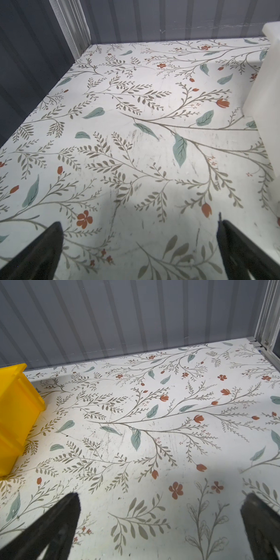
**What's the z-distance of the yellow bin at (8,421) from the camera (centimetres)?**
23.7 cm

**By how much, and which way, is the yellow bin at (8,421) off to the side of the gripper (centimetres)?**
Left 21.4 cm

